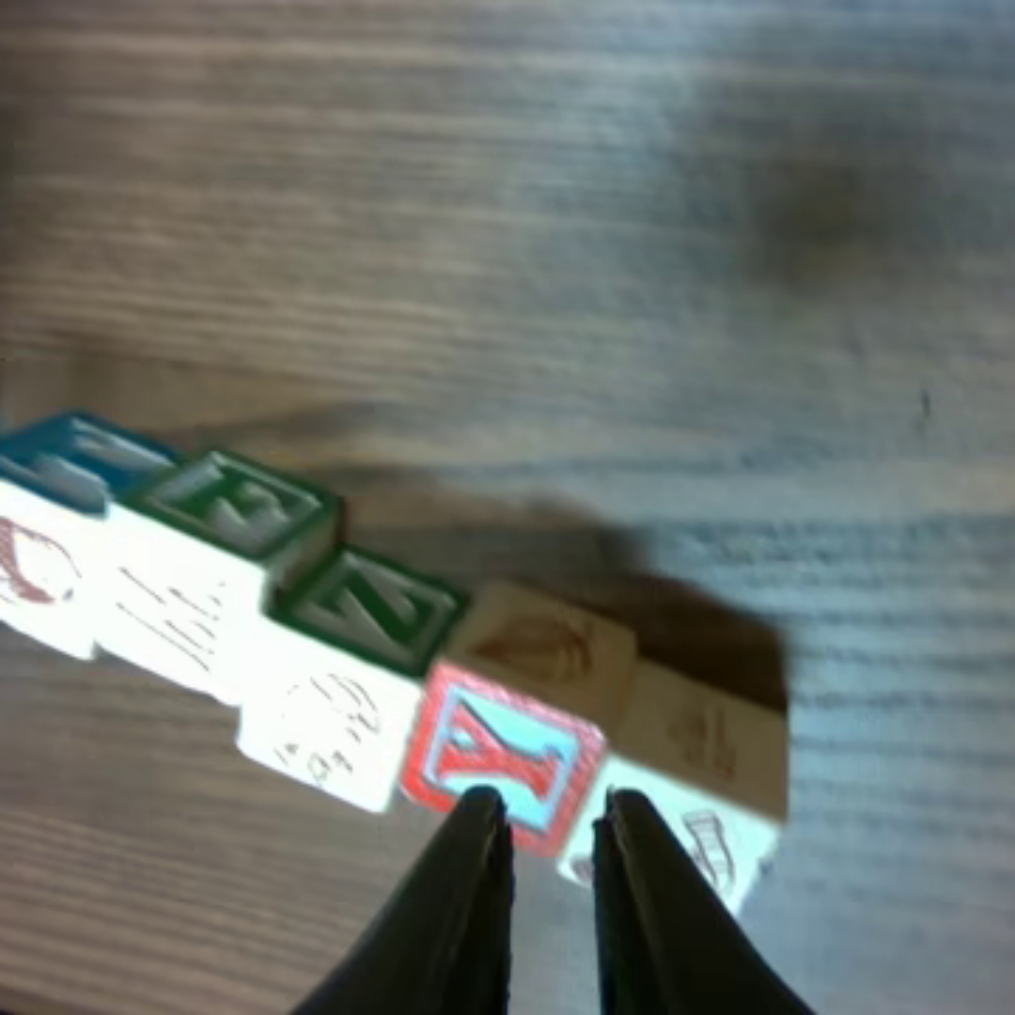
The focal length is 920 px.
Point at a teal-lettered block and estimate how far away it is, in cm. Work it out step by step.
Position in the image: (221, 531)
Endpoints: (156, 673), (252, 459)
Span in the image = sqrt((252 - 156)^2 + (673 - 459)^2) = 235 px
True span: about 4.2 cm
Depth = focal length * true span / span in the image = 920 * 4.2 / 235 = 16.4 cm
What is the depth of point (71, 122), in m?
0.158
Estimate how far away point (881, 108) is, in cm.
12.6
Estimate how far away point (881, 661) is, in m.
0.158
